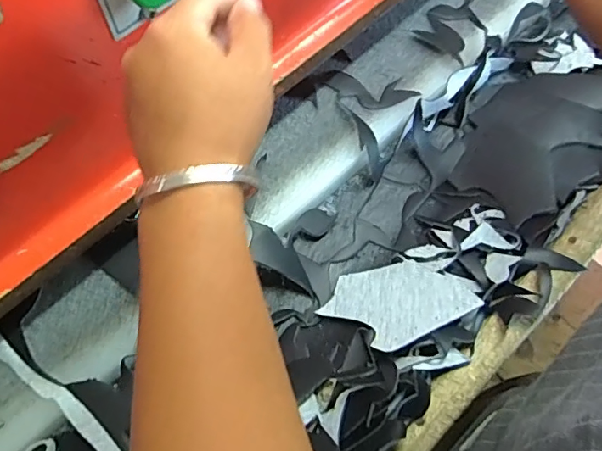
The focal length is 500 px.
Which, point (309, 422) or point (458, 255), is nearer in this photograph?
point (309, 422)

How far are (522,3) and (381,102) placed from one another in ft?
0.77

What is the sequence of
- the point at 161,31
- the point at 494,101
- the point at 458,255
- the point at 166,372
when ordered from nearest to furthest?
the point at 166,372, the point at 161,31, the point at 458,255, the point at 494,101

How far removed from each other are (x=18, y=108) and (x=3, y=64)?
35mm

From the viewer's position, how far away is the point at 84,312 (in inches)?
18.02

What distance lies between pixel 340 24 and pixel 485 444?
40.9 cm

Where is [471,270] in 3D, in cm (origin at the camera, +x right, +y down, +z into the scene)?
(16.4, 4.4, 49.1)

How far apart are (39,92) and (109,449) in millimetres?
285

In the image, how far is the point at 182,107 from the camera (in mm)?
238

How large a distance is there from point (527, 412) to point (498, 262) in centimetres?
23.6

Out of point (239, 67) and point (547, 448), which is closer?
point (547, 448)

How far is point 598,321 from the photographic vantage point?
11.14 inches

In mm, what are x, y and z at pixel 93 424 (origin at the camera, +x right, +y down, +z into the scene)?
(-175, 168, 415)

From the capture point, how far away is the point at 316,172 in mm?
529

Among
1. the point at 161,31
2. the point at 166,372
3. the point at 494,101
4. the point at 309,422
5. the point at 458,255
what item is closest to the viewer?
the point at 166,372

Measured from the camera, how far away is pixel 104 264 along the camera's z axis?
1.560ft

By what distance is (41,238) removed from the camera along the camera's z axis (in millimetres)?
408

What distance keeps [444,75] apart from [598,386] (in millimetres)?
424

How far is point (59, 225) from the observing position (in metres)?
0.41

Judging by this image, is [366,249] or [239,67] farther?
[366,249]

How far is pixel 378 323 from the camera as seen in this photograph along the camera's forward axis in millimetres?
461

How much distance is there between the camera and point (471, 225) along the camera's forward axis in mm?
518

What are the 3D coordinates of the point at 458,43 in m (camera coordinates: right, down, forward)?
(0.184, -0.213, 0.606)
